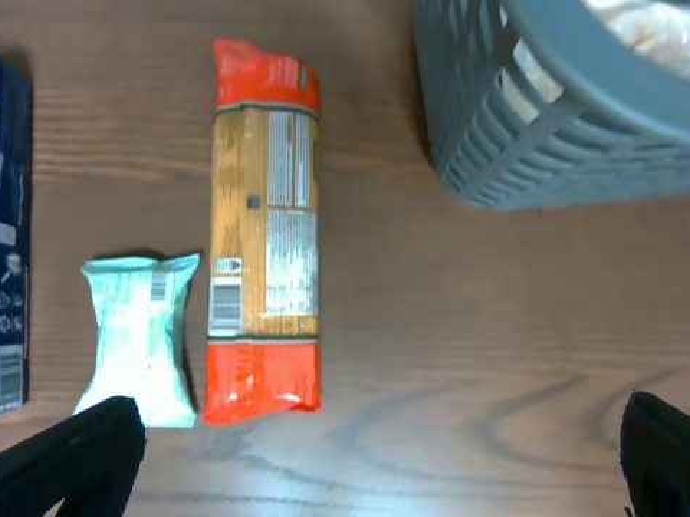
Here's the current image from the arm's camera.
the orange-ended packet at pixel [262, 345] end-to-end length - 280 mm
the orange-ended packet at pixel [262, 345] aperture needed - 80 mm
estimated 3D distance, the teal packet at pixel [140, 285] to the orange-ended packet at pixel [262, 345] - 100 mm
